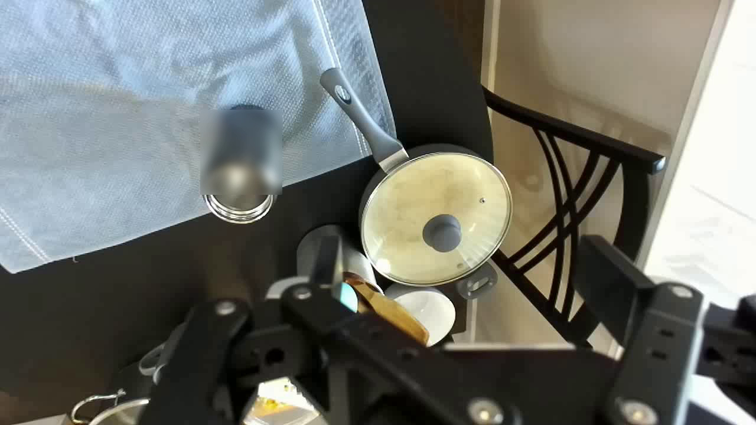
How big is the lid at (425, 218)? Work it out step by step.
Physical size ≈ 26.2 cm
Endpoints: (362, 218), (510, 218)
Apparent size = 510 - 362 = 148 px
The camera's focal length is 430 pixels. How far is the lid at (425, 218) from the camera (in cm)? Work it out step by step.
Depth = focal length × physical size / apparent size = 430 × 26.2 / 148 = 76.1 cm
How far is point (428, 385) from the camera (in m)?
0.077
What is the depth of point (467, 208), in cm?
74.2
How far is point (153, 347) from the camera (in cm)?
85.1
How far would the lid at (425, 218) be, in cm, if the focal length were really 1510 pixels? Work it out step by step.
Depth = focal length × physical size / apparent size = 1510 × 26.2 / 148 = 267.3 cm
